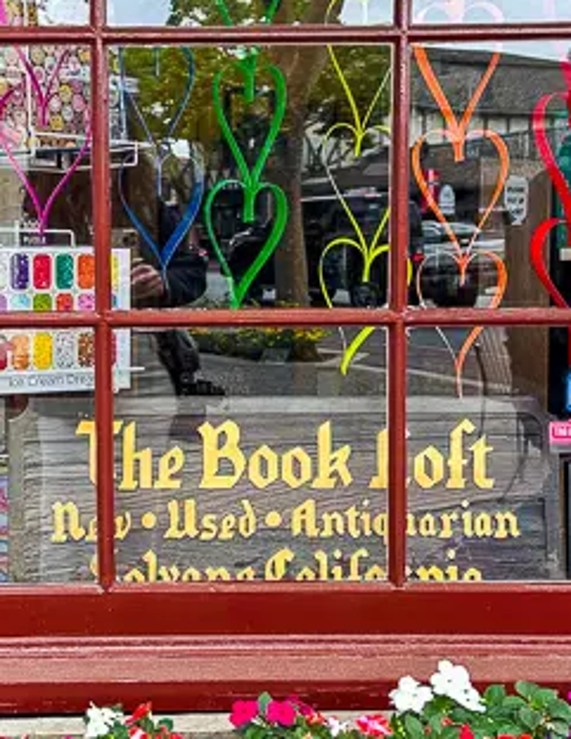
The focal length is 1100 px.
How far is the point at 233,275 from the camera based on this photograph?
8.29 feet

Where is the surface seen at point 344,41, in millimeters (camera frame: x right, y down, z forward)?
(132, -731, 2466)

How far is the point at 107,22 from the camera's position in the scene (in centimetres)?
242

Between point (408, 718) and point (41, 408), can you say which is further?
point (41, 408)

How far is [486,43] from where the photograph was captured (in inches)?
97.0

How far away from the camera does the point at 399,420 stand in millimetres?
2498

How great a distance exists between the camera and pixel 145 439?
253cm

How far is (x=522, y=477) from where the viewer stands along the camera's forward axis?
2.59m

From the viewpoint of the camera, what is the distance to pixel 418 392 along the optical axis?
251 centimetres

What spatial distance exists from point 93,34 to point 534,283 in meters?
1.12

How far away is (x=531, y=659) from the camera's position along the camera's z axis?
2399mm

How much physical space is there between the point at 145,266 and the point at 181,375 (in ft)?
0.86

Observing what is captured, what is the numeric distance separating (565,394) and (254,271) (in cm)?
77

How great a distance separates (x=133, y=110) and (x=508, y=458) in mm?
1176

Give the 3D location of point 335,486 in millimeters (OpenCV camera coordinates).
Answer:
(114, 270, 2534)

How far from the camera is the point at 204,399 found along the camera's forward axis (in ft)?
8.36

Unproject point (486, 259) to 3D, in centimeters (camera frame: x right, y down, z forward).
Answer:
(46, -25, 251)

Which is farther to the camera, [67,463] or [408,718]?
[67,463]

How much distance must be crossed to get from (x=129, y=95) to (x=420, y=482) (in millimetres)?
1097

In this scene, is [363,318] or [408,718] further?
[363,318]

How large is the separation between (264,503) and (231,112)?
91cm
